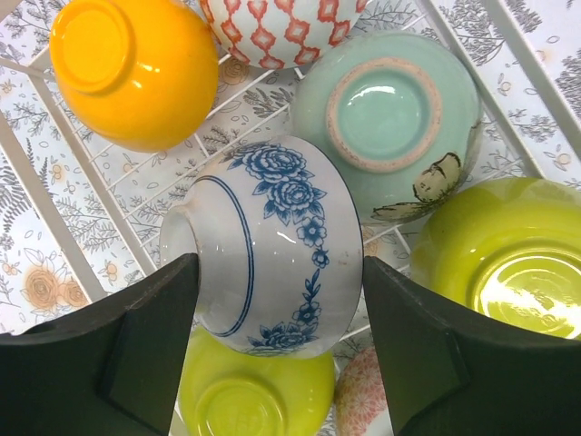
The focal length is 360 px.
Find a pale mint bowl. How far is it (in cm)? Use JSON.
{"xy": [388, 104], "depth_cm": 16.8}
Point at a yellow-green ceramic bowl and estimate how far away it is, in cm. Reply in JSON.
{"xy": [499, 250], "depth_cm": 16.9}
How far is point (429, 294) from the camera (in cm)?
10.0
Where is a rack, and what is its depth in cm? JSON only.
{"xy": [430, 17], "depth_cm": 25.2}
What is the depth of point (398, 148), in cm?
16.8
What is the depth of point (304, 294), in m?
0.142
